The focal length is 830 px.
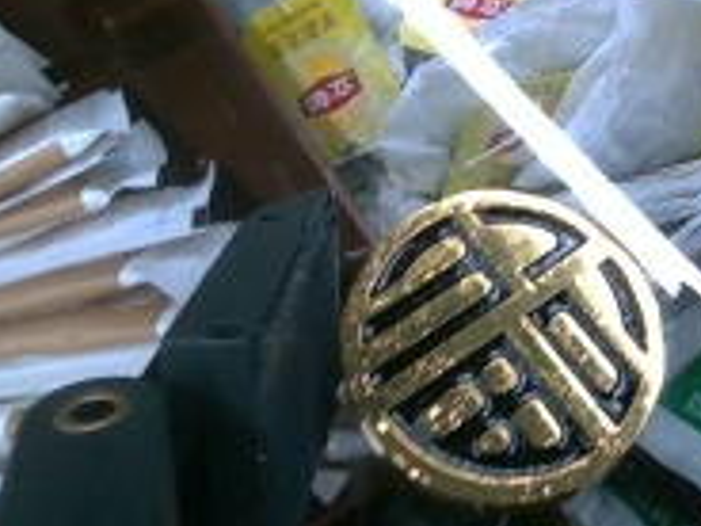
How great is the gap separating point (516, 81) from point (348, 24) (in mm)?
38

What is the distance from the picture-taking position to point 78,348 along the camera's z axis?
129mm

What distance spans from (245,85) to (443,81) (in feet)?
0.139

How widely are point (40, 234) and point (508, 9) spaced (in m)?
0.086

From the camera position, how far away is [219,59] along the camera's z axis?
190 mm

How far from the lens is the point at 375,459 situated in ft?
0.367

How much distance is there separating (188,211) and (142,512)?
9.1cm

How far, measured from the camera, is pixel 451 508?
111 millimetres

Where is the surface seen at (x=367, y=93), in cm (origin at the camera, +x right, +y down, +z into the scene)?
(0.4, -3.2, 15.4)

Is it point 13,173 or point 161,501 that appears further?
point 13,173

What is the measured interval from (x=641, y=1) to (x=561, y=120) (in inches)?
0.93

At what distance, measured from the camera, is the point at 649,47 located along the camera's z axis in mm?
134

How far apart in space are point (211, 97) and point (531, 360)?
4.86 inches

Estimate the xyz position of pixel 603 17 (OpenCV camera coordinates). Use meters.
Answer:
(0.042, -0.041, 0.132)

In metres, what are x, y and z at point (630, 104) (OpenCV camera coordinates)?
(0.048, -0.027, 0.136)

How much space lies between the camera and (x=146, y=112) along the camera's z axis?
189mm

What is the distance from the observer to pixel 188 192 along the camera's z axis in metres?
0.155

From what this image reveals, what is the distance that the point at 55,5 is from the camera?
0.578ft

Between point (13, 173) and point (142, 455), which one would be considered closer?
point (142, 455)

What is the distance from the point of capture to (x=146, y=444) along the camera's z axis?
0.065 metres
